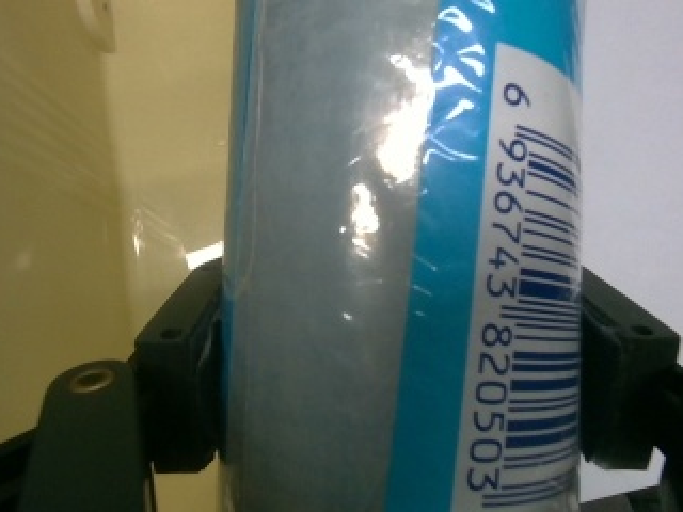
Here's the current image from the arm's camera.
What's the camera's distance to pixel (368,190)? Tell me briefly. Approximately 6.2 cm.
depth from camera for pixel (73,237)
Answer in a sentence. It's roughly 23.6 cm from the lens.
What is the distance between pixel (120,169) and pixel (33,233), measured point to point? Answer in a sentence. That's roughly 10.4 cm.
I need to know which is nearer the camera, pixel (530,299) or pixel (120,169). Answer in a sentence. Pixel (530,299) is closer to the camera.
